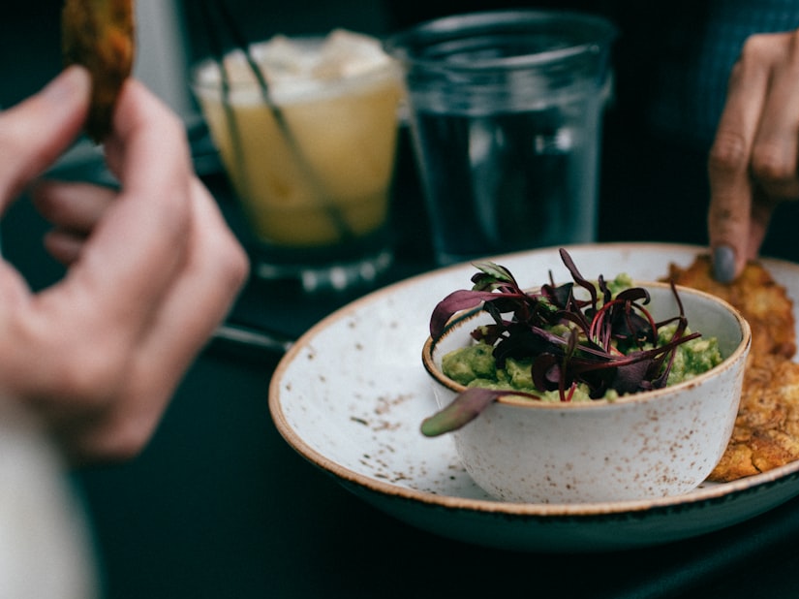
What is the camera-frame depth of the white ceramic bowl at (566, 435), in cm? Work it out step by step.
Edges: (425, 372), (750, 332)
Physical size parallel to the image plane ≈ 9.6 cm
Size in pixels = √((750 − 425)² + (372 − 332)²) = 327 px
Focal length ≈ 1770 px
Distance = focal length × physical size ÷ size in pixels = 1770 × 9.6 ÷ 327 = 52.0 cm
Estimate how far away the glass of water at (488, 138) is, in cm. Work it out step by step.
Edges: (502, 11), (502, 253)
Physical size parallel to the image plane ≈ 9.4 cm
Size in pixels = 253 − 11 = 242 px
Distance = focal length × physical size ÷ size in pixels = 1770 × 9.4 ÷ 242 = 68.8 cm
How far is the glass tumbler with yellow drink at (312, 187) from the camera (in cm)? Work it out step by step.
Edges: (307, 37), (307, 292)
Physical size parallel to the image plane ≈ 9.9 cm
Size in pixels = 292 − 37 = 255 px
Distance = focal length × physical size ÷ size in pixels = 1770 × 9.9 ÷ 255 = 68.7 cm
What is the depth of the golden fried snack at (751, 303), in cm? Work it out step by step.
Edges: (675, 264), (790, 359)
Physical size parallel to the image plane ≈ 5.1 cm
Size in pixels = √((790 − 675)² + (359 − 264)²) = 149 px
Distance = focal length × physical size ÷ size in pixels = 1770 × 5.1 ÷ 149 = 60.6 cm
